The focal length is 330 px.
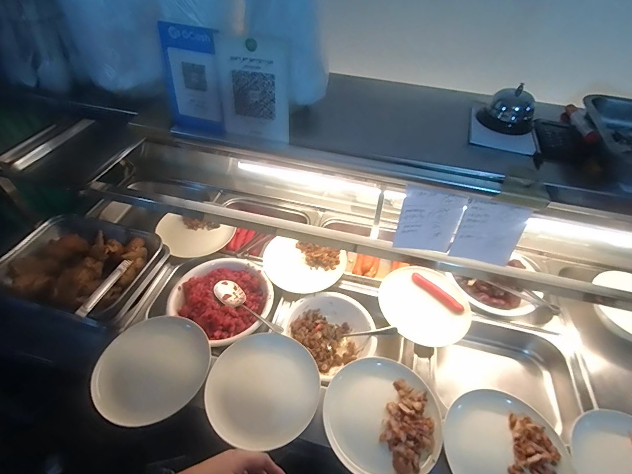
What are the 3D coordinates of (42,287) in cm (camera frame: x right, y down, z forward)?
(-63.2, 11.7, 76.2)

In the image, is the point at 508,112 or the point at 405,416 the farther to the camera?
the point at 405,416

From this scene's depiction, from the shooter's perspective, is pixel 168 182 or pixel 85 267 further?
pixel 168 182

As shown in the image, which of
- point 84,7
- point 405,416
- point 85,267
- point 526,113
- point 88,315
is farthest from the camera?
point 85,267

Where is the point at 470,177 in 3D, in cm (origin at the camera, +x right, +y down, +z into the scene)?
(20.8, -8.1, 44.6)

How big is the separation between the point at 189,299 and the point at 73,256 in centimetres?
33.1

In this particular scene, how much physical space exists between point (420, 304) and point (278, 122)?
58.6cm

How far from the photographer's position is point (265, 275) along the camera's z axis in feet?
2.843

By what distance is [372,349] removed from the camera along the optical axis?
0.753m

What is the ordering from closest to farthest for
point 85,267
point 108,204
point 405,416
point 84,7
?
point 84,7, point 405,416, point 85,267, point 108,204

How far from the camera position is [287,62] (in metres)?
0.415

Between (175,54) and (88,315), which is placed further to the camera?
(88,315)

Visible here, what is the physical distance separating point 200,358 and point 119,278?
297 mm

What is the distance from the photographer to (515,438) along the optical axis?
2.023 ft

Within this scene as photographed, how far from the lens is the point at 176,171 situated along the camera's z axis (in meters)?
1.190

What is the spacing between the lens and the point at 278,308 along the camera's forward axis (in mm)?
819

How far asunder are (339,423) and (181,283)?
0.502 meters

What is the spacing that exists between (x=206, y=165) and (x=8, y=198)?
1.879 ft

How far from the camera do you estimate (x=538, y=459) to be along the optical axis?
1.925 ft

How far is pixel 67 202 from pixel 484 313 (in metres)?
1.269

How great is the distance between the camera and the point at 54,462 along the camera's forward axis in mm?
672

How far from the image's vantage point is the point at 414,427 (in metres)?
0.616

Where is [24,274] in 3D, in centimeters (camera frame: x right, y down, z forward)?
(-68.6, 8.9, 77.7)
